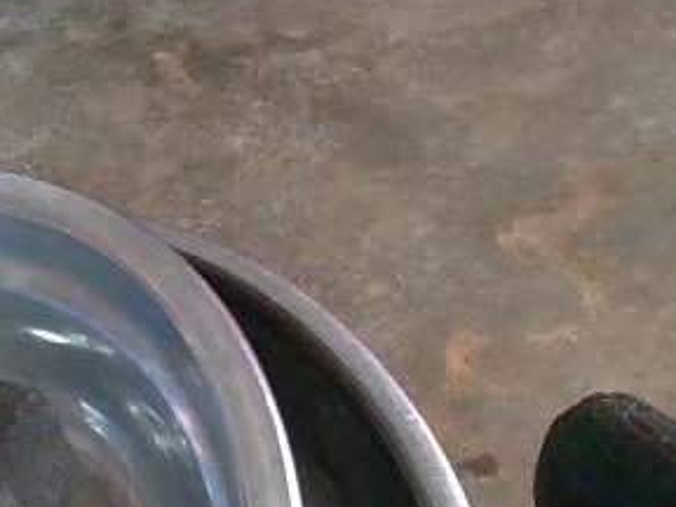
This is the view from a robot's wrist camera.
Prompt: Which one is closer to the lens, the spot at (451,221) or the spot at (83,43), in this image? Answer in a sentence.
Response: The spot at (451,221) sits closer.

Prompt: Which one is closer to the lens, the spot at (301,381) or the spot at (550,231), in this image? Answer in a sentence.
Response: The spot at (301,381) sits closer.

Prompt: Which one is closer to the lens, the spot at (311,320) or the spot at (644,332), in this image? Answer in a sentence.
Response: The spot at (311,320) sits closer.

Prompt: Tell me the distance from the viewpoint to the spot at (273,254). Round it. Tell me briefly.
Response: Looks like 7 inches.

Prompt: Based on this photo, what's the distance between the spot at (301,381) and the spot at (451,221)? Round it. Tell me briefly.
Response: Approximately 3 inches.

